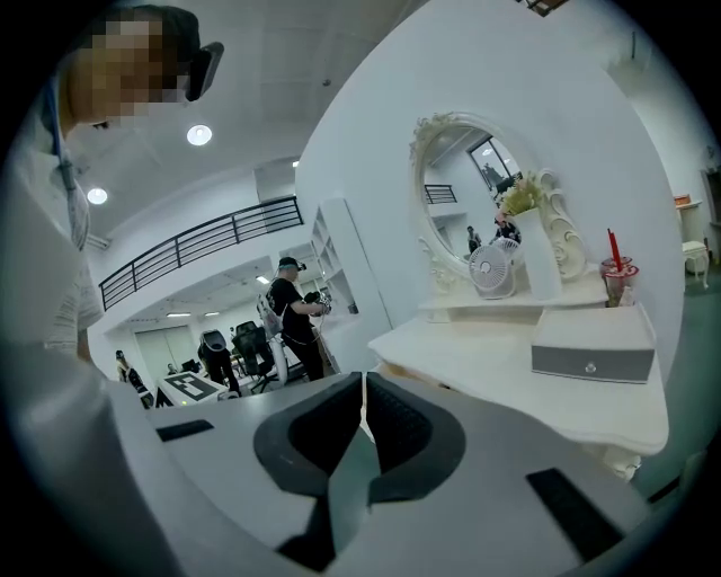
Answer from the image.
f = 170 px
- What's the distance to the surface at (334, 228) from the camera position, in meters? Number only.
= 1.46
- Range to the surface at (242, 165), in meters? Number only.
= 3.29
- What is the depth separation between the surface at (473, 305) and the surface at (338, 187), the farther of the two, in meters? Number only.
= 0.97
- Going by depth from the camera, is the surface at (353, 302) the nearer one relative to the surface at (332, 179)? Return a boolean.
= False
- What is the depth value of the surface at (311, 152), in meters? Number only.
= 1.85
